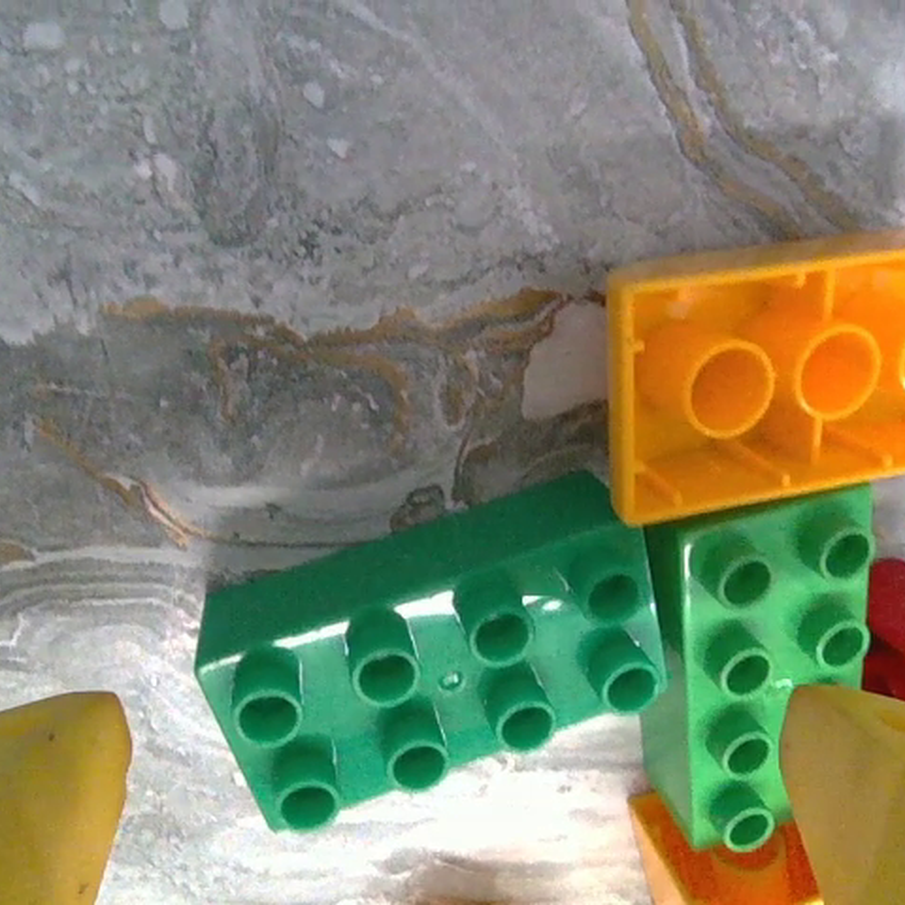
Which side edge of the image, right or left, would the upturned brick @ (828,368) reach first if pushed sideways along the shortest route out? right
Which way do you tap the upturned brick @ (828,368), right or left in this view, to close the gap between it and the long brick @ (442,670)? left
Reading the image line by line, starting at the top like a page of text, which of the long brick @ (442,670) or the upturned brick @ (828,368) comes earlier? the upturned brick
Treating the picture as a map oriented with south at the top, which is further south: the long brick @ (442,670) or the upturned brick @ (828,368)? the upturned brick
